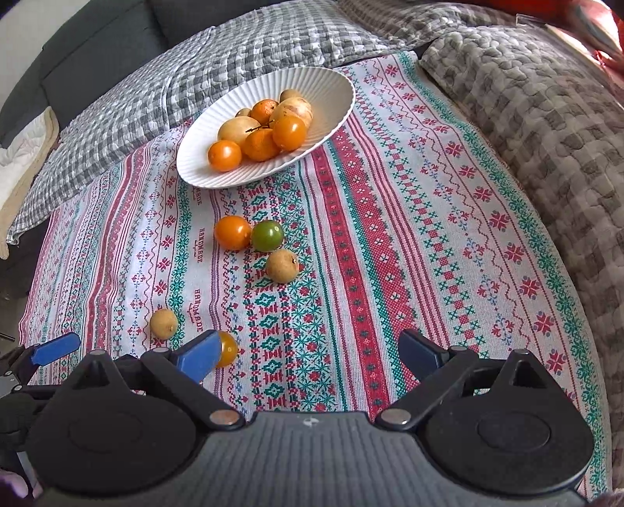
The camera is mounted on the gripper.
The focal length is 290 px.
Prompt: How wide should I open the fingers to get around the green tomato located at (267, 234), in inches?
Response: Approx. 1.1 in

Prompt: With the gripper opened to 3 in, will the tan round fruit fit between the fingers?
Response: Yes

Prompt: Of the green tomato located at (267, 234) and the white ribbed plate, which one is farther from the camera?
Response: The white ribbed plate

Prompt: I'm wondering how far the orange tomato located at (232, 233) is from the tan round fruit located at (282, 265). Measure in inches.
Response: Approx. 2.4 in

Prompt: What's the 3D distance the white ribbed plate located at (335, 88) to the green tomato located at (267, 234), in inches?
Response: Approx. 7.4 in

